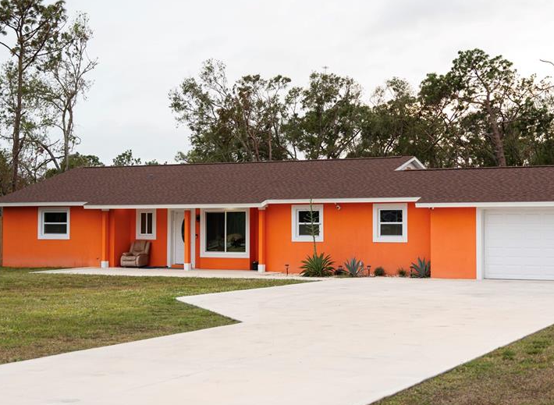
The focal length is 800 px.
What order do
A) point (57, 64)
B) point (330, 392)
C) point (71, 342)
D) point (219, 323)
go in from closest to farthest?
point (330, 392) → point (71, 342) → point (219, 323) → point (57, 64)

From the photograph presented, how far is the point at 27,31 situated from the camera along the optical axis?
4443 centimetres

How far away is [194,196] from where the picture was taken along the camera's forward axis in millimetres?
27326

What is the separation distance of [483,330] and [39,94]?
40.1 metres

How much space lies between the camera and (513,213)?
2296 centimetres

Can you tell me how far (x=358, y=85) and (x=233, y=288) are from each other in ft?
110

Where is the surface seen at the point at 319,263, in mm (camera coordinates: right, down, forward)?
(1316, 1879, 24857)

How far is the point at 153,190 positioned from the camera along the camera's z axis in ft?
94.6

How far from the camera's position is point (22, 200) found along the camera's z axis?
29346 mm

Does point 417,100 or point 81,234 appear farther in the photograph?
point 417,100

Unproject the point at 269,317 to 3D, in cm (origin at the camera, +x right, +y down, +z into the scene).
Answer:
(-13, 196, 1381)

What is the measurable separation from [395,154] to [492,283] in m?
26.7

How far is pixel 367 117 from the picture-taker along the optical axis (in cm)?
4830

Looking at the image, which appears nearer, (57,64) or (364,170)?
(364,170)

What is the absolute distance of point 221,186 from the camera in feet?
92.4

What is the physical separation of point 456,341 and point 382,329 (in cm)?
150

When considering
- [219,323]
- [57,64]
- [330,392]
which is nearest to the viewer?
[330,392]

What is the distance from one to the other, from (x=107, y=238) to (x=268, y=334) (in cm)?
1762

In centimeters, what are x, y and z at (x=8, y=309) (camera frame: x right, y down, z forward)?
(-487, 193, 1473)

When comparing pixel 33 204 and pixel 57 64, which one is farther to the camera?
pixel 57 64

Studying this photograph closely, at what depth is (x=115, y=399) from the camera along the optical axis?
24.1ft

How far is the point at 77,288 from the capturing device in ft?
65.3

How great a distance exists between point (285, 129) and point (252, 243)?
25.3 meters
